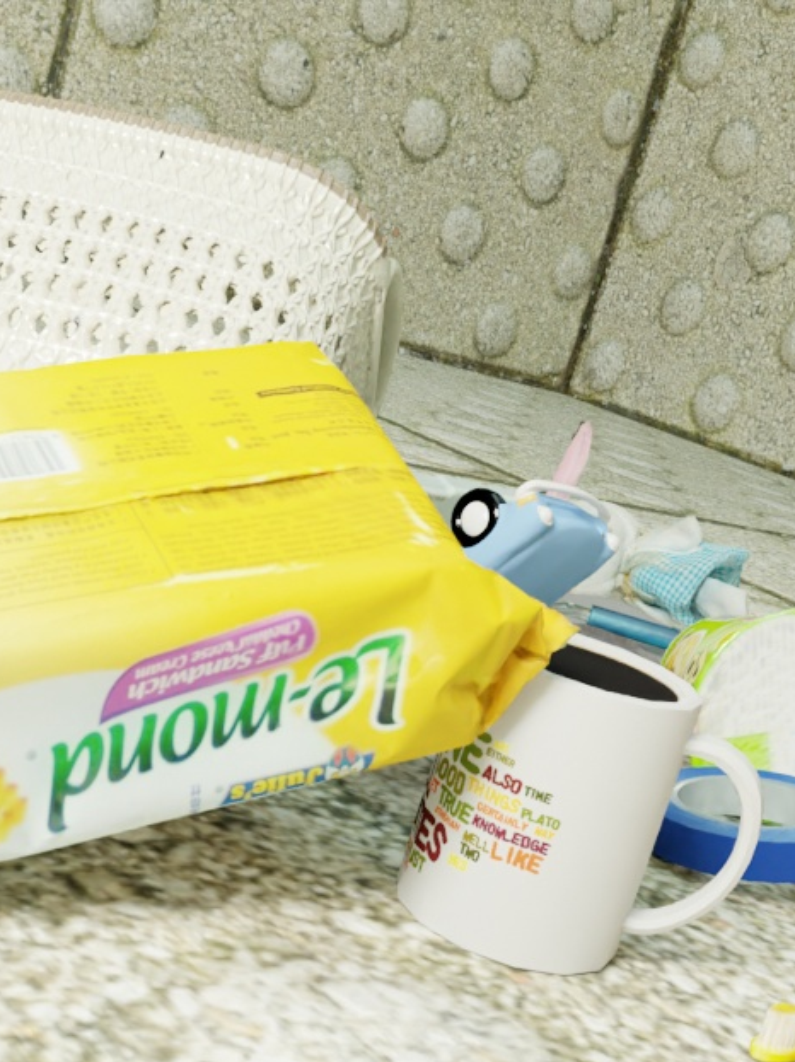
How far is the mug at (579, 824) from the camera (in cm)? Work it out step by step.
Opposite edges: (432, 930), (695, 690)
True size: about 11.4 cm
Size in the image = sqrt((695 - 432)^2 + (930 - 690)^2) = 356 px
Focal length: about 1570 px
Depth = focal length * true size / size in the image = 1570 * 11.4 / 356 = 50.3 cm
